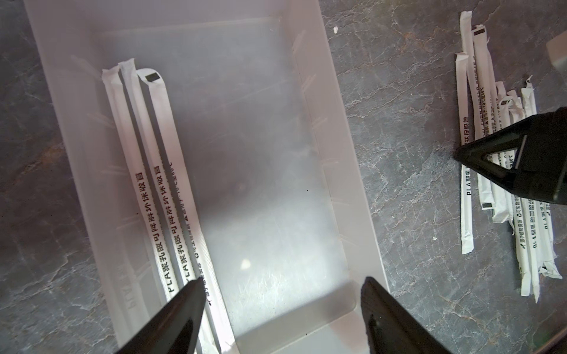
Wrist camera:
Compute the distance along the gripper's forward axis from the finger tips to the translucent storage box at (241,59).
Approx. 144 millimeters.
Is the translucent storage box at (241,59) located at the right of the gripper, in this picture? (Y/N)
N.
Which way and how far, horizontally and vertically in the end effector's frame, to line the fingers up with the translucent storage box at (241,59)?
36 millimeters to the left and 94 millimeters up.
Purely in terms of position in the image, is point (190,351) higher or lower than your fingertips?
Lower.
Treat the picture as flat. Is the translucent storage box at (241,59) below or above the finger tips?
Above.
